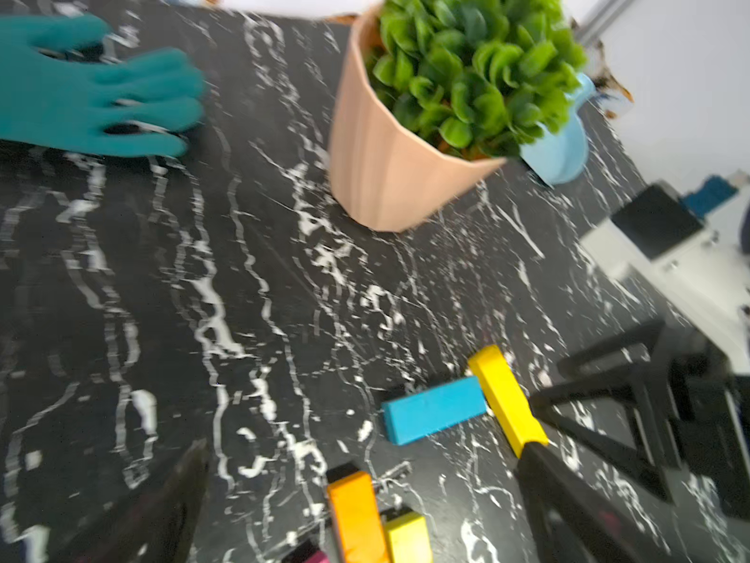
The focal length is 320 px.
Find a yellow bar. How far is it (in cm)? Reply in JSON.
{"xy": [505, 397], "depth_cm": 27.9}
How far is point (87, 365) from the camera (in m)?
0.197
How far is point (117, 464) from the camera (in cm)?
18.7
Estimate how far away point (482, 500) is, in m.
0.258
